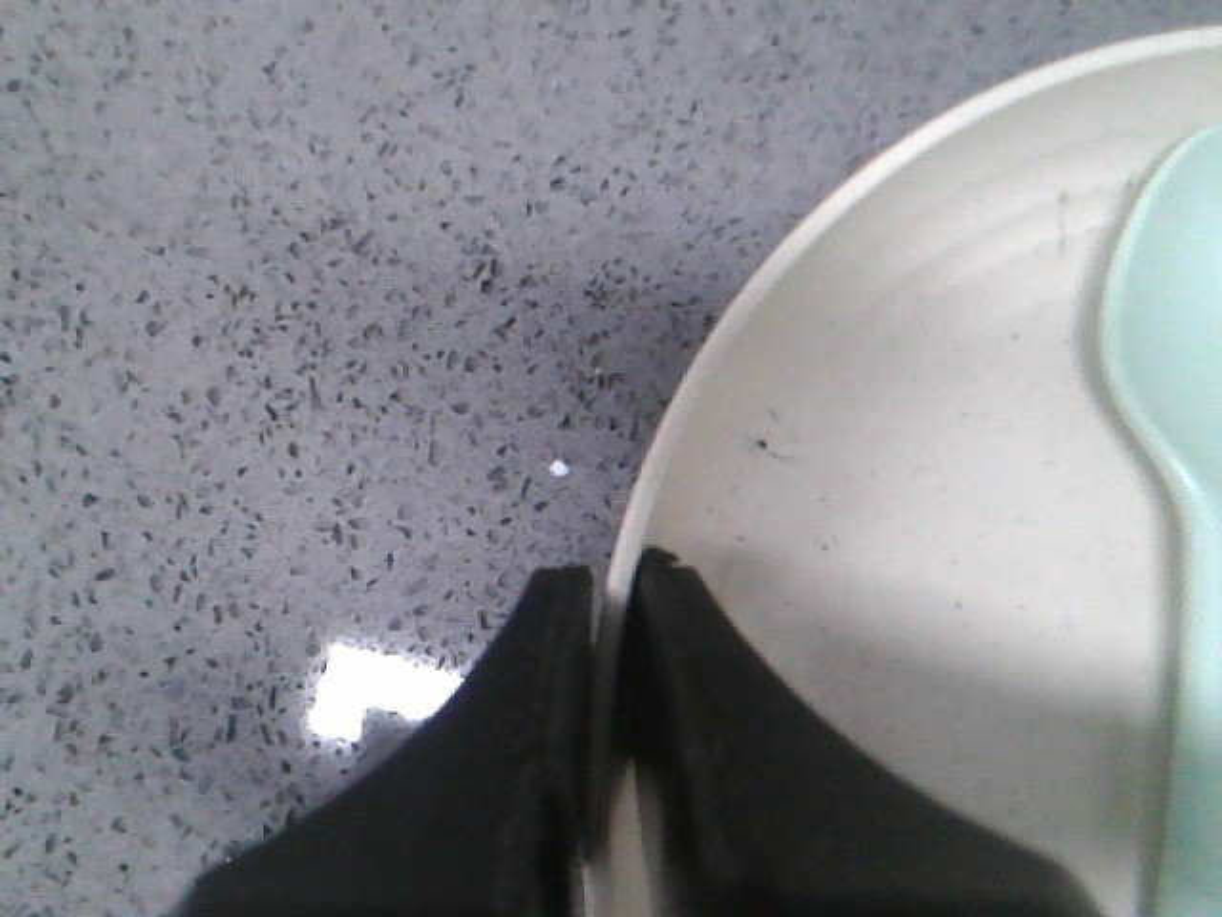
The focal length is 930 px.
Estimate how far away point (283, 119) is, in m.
0.170
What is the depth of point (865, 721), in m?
0.148
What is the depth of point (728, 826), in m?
0.065
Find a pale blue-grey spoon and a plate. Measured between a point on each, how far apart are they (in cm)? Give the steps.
Pale blue-grey spoon: pixel (1165, 281), depth ≈ 14.6 cm
Plate: pixel (898, 472), depth ≈ 15.0 cm
Difference in the image plane ≈ 5.0 cm
Depth difference = 15.0 - 14.6 = 0.4 cm
Total distance = √(difference in the image plane² + depth difference²) = √(5.0² + 0.4²) = 5.0 cm
